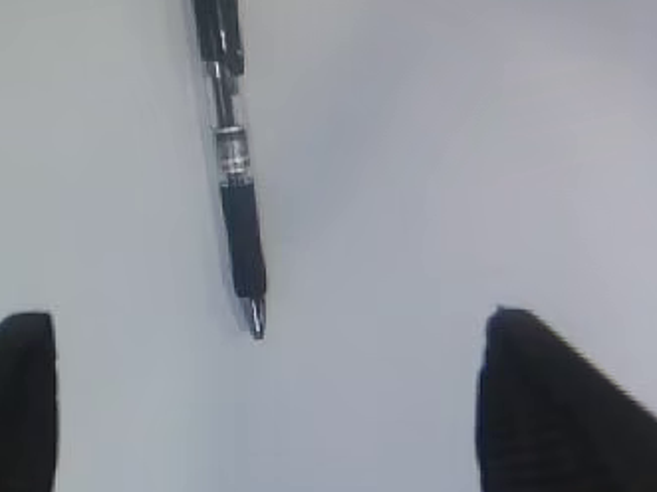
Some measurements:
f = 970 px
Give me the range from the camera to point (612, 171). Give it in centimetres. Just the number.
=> 36
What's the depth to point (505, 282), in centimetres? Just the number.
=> 36
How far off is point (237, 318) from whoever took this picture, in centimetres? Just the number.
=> 34
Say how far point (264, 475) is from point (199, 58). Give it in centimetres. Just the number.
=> 15
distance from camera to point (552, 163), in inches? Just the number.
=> 14
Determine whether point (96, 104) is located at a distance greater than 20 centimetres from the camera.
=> Yep.
